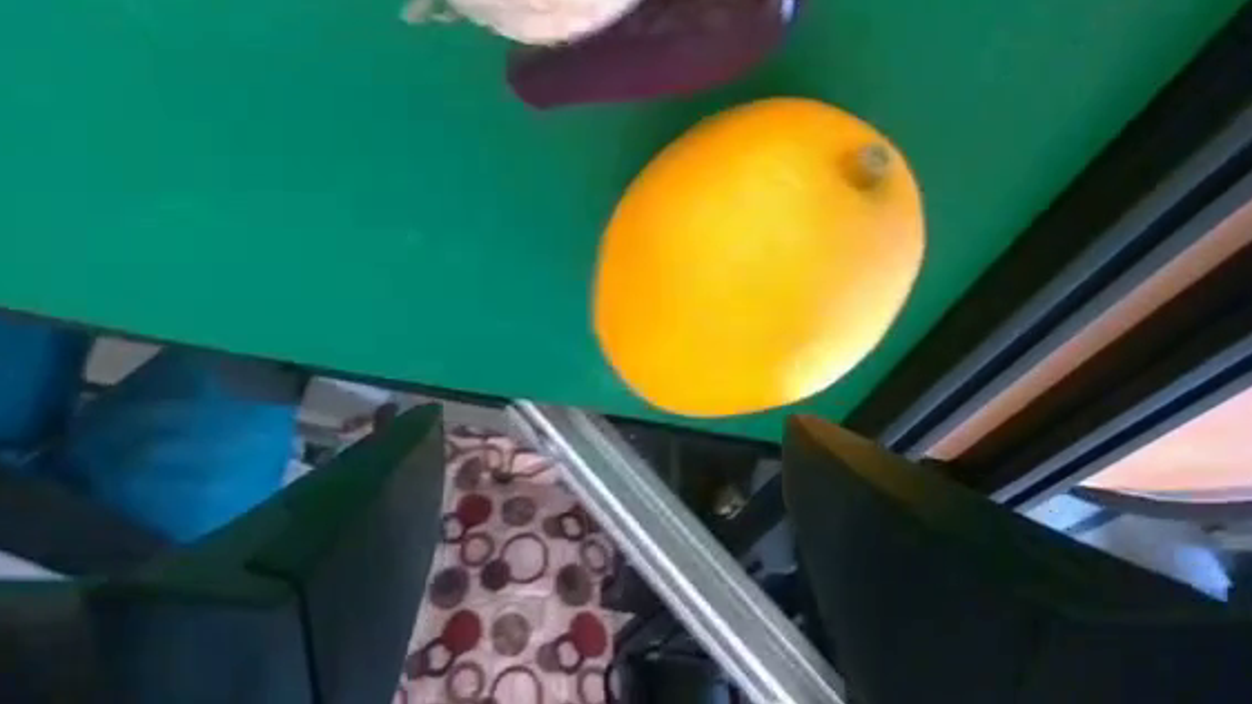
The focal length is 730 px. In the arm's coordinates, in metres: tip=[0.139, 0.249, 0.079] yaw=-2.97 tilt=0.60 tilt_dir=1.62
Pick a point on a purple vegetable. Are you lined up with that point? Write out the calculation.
Purple vegetable: pixel (707, 25)
Going straight down, the gripper lands at: (631, 218)
Gap right in the picture ≈ 0.009 m
Gap up in the picture ≈ 0.035 m
Picture right, in the arm's axes = (cos(yaw), sin(yaw)) = (cos(-2.97), sin(-2.97)) = (-0.985, -0.171)
Picture up, in the arm's axes = (-sin(yaw), cos(yaw)) = (0.171, -0.985)
Move = gap right × picture right + gap up × picture up = 0.009 × (-0.985, -0.171) + 0.035 × (0.171, -0.985) = (-0.003, -0.036) m
Target = tip + move = (0.139, 0.249) + (-0.003, -0.036) = (0.136, 0.213) m
Length of the move = √((-0.003)² + (-0.036)²) = 0.036 m
Lined up (within 0.02 m)? 0.036 ≥ 0.02, so no
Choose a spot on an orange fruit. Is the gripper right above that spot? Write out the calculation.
Orange fruit: pixel (765, 232)
Going straight down, the gripper lands at: (631, 218)
Gap right in the picture ≈ 0.023 m
Gap up in the picture ≈ 0.008 m
Picture right, in the arm's axes = (cos(yaw), sin(yaw)) = (cos(-2.97), sin(-2.97)) = (-0.985, -0.171)
Picture up, in the arm's axes = (-sin(yaw), cos(yaw)) = (0.171, -0.985)
Move = gap right × picture right + gap up × picture up = 0.023 × (-0.985, -0.171) + 0.008 × (0.171, -0.985) = (-0.021, -0.012) m
Target = tip + move = (0.139, 0.249) + (-0.021, -0.012) = (0.118, 0.237) m
Length of the move = √((-0.021)² + (-0.012)²) = 0.024 m
Lined up (within 0.02 m)? 0.024 ≥ 0.02, so no
